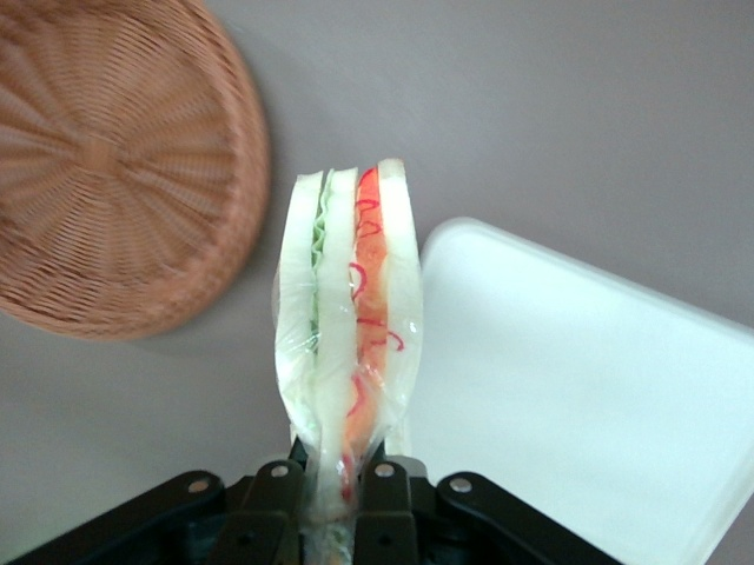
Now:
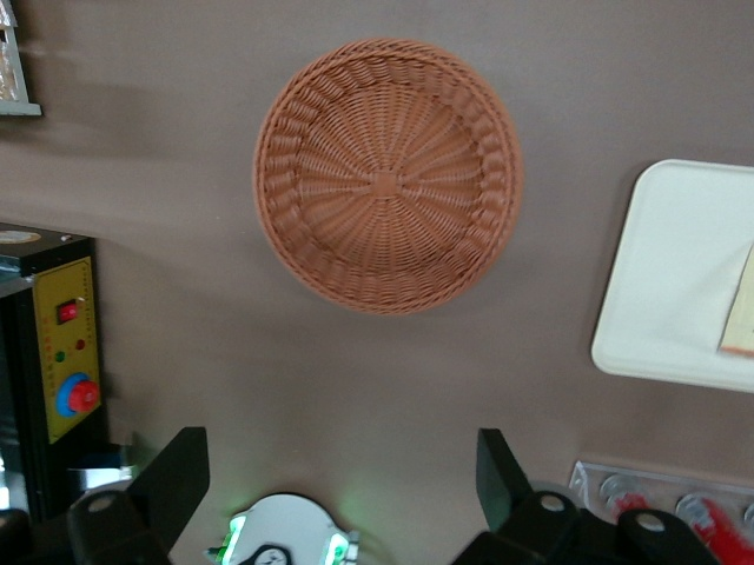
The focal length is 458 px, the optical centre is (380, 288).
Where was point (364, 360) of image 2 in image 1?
[49, 391]
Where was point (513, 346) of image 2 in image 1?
[250, 416]
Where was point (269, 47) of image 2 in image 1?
out of view
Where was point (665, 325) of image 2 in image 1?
[441, 431]
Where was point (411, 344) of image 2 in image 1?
[117, 383]
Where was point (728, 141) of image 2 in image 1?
[545, 222]
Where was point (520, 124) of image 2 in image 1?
[300, 127]
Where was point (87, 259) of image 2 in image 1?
out of view
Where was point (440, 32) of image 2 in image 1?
out of view
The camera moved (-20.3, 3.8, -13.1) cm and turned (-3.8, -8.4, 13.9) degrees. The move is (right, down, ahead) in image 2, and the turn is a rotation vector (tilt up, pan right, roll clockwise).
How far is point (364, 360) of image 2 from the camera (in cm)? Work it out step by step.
Match in image 1: (49, 391)
Lens distortion: small
Corrected for the turn = (49, 391) rotated by (3.8, 8.4, -13.9) degrees = (172, 414)
Disparity in x = 172 - 364 = -192 px
Pixels from centre = 172 - 380 = -208 px
Depth = (focal length * move right - pixels from centre * move ahead) / disparity = (458 * (-20.3) - (-208) * (-13.1)) / (-192) = (-9297.4 - 2724.8) / (-192) = -12022.2 / (-192) = 62.6 cm
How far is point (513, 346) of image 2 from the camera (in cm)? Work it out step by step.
Match in image 1: (250, 416)
Lens distortion: small
Corrected for the turn = (250, 416) rotated by (3.8, 8.4, -13.9) degrees = (350, 400)
Disparity in x = 350 - 513 = -163 px
Pixels from centre = 350 - 380 = -30 px
Depth = (focal length * move right - pixels from centre * move ahead) / disparity = (458 * (-20.3) - (-30) * (-13.1)) / (-163) = (-9297.4 - 393) / (-163) = -9690.4 / (-163) = 59.5 cm
